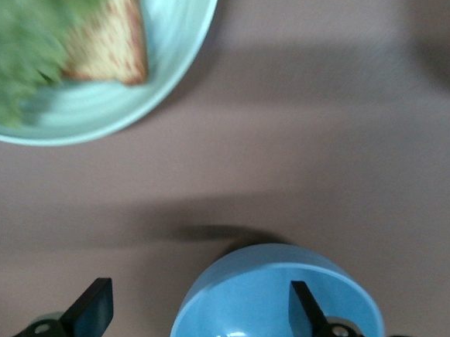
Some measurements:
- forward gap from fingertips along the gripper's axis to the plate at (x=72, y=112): 0.019 m
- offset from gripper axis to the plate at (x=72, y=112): left: 0.076 m, up: 0.103 m
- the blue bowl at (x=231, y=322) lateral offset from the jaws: right: 0.020 m
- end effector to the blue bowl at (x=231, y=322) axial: 0.077 m
